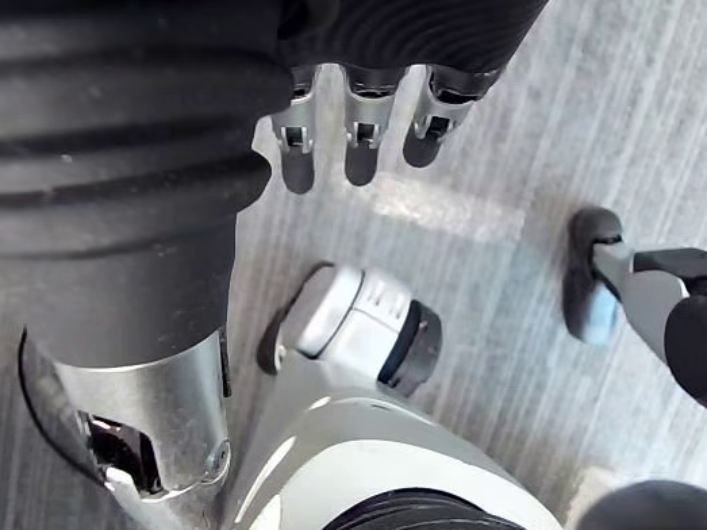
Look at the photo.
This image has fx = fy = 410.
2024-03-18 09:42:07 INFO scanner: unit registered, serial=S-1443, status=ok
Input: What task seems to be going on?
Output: No clear task is visible.
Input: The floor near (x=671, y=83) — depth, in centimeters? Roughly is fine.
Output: About 57 cm.
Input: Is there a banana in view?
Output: No, there isn't.
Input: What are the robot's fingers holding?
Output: Nothing that can be seen.
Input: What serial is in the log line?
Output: S-1443
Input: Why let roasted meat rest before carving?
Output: Resting helps the meat keep its juices when it is cut.
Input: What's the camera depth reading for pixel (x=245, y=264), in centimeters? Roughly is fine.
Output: Looks like 57 cm.
